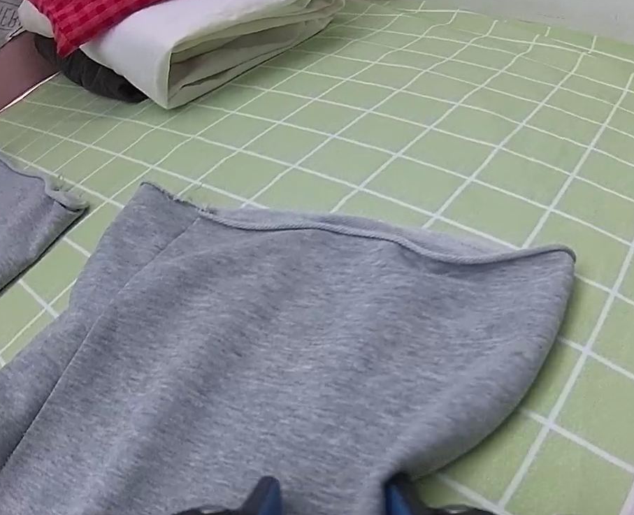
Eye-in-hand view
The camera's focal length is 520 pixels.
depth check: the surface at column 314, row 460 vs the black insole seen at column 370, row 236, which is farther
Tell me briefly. I can't tell, because I don't see any black insole.
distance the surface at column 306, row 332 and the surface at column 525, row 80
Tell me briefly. I'd say 272 mm.
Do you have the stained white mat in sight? no
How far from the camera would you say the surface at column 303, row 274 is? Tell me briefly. Depth: 223 mm.
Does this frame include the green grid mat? yes
